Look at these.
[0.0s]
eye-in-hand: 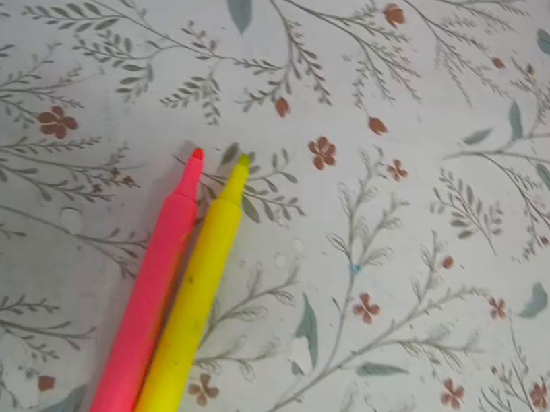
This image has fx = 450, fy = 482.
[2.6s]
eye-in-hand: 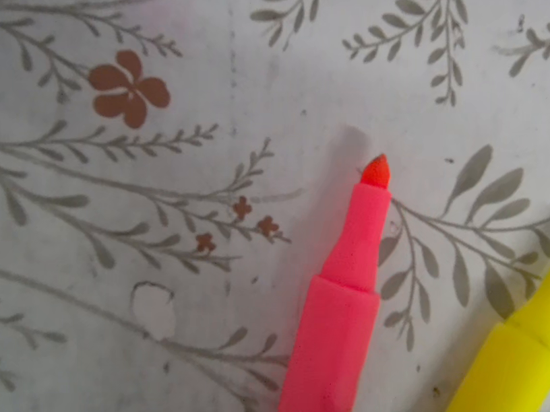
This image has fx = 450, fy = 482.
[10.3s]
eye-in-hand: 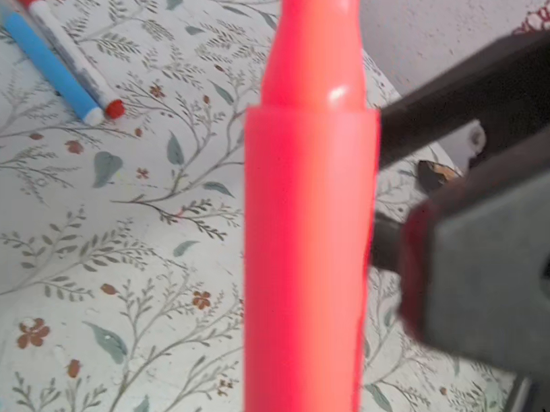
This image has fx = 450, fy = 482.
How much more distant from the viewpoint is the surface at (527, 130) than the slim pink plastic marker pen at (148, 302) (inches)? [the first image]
4.0 in.
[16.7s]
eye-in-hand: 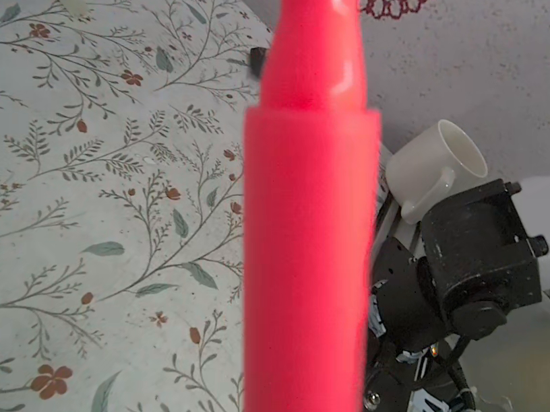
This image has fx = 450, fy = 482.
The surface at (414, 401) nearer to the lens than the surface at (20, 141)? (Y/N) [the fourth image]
N.
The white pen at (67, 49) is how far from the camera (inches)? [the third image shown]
14.1 in.
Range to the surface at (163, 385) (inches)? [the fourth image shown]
10.8 in.
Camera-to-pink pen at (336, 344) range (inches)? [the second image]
3.5 in.
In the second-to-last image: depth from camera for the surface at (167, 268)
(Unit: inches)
12.7 in.
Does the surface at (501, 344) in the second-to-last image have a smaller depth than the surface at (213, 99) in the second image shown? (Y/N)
Y.
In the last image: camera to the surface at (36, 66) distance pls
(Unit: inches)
14.0 in.
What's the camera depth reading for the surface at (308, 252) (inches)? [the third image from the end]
3.9 in.
